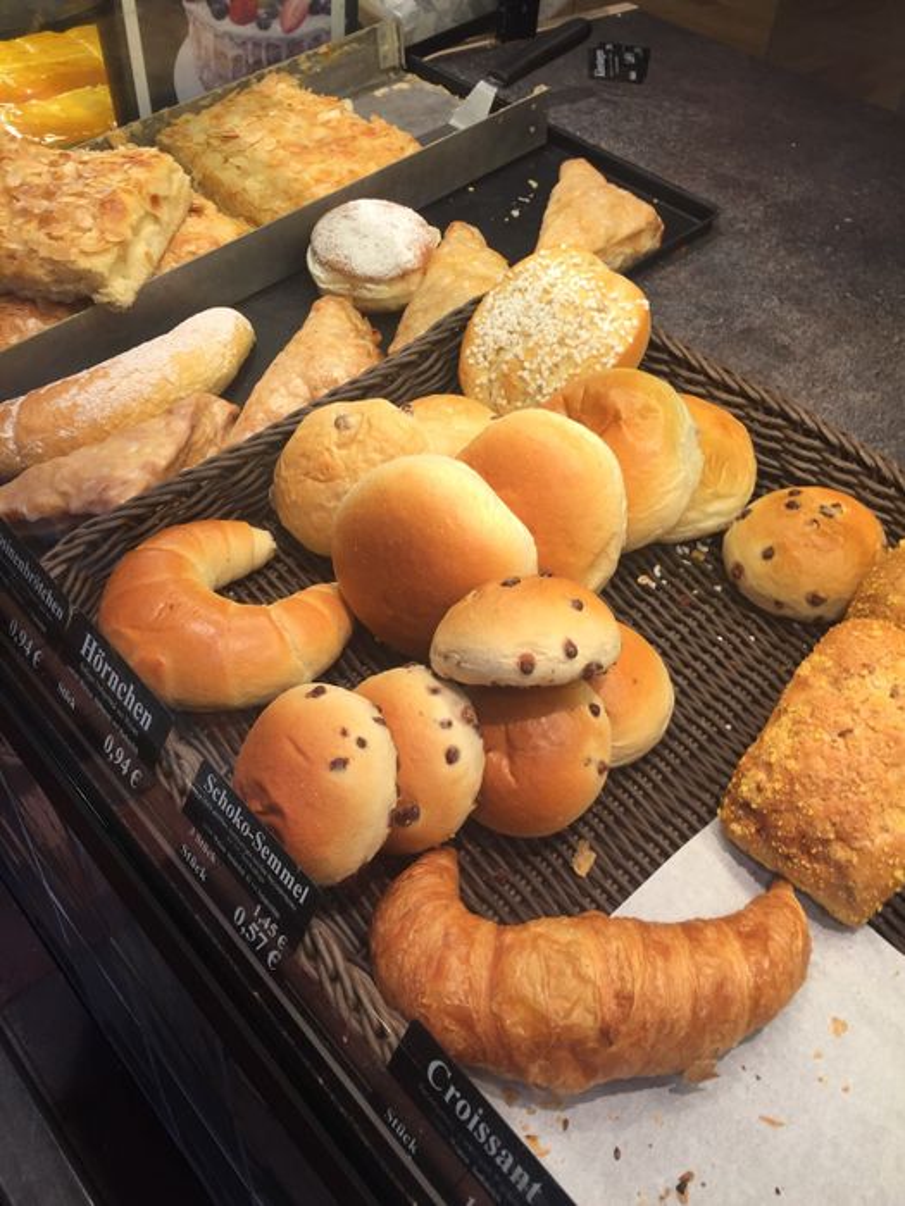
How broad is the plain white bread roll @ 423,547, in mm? Best guess: 81 mm.
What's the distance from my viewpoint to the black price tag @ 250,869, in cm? It's roughly 58.4 cm from the lens.
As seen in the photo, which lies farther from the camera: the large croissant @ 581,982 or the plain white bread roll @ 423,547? It's the plain white bread roll.
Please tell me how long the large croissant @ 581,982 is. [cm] About 16.0 cm.
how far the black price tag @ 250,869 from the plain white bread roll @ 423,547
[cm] Somewhere around 18.2 cm.
